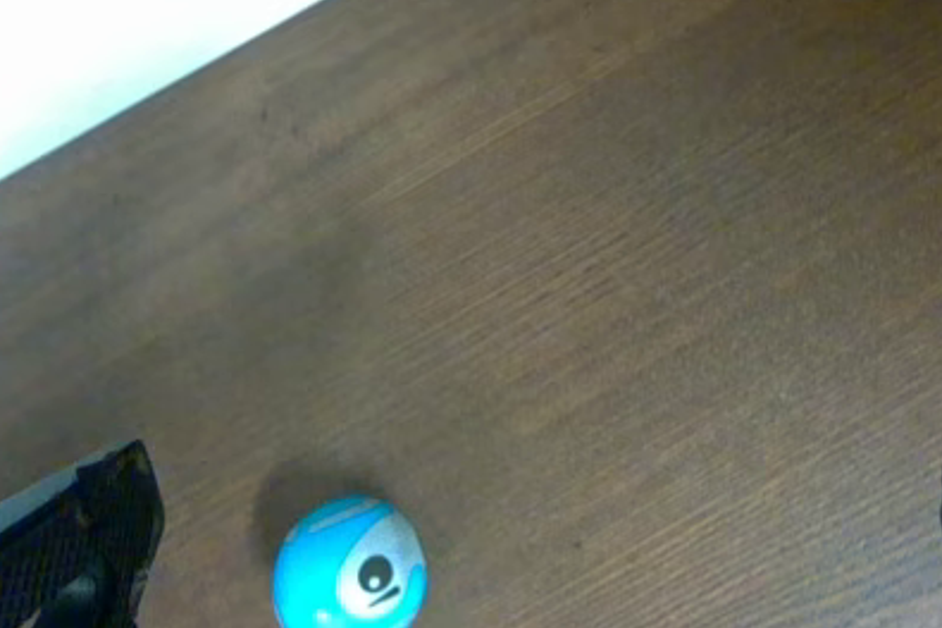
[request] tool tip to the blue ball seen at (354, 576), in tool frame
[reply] The fingertips need to go 6 centimetres to the left, 17 centimetres down and 13 centimetres forward.
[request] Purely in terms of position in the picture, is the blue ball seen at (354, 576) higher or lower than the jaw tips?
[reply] The blue ball seen at (354, 576) is lower in the picture.
